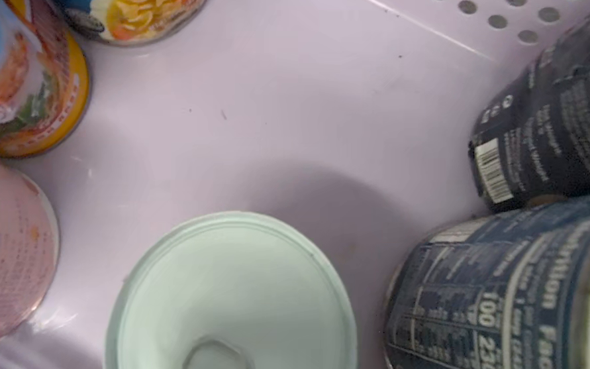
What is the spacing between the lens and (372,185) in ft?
0.673

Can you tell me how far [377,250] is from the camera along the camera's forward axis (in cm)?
19.9

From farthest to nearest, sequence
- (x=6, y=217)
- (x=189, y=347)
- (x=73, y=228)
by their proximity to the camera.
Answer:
(x=73, y=228) → (x=6, y=217) → (x=189, y=347)

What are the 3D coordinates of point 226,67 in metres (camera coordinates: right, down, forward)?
(-0.034, -0.052, 0.214)

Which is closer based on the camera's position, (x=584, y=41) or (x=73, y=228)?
(x=584, y=41)

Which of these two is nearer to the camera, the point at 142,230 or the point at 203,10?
the point at 142,230

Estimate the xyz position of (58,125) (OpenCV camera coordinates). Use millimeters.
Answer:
(-104, -24, 191)

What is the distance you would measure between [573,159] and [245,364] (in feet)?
0.392

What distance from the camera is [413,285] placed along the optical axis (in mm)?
164

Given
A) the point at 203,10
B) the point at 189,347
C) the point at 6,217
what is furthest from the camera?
the point at 203,10

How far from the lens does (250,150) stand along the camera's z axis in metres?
0.206

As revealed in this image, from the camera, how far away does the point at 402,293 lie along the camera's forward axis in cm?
17.4

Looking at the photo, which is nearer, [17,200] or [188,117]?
[17,200]

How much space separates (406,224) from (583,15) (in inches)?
4.12

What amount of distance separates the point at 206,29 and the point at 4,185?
11.1cm

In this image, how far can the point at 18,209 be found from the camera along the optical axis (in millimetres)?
165

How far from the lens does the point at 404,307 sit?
0.165 m

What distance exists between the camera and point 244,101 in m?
0.211

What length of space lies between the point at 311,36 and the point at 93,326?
0.160m

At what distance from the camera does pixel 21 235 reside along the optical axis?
6.48 inches

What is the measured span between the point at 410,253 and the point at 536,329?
0.097 meters

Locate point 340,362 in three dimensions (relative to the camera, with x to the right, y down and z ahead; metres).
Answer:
(0.013, 0.049, 0.133)
